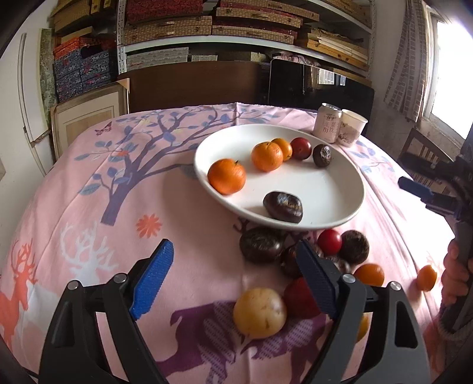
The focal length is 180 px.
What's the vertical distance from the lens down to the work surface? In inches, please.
6.4 inches
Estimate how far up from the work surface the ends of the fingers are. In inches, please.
1.9 inches
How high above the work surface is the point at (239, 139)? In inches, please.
0.6 inches
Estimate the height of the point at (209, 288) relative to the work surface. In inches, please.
0.0 inches
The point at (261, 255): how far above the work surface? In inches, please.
0.8 inches
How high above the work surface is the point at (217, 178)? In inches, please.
1.4 inches
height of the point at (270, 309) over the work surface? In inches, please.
1.2 inches
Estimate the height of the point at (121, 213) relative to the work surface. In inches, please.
0.0 inches
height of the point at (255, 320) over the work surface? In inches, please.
1.2 inches
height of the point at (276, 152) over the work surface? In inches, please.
1.5 inches
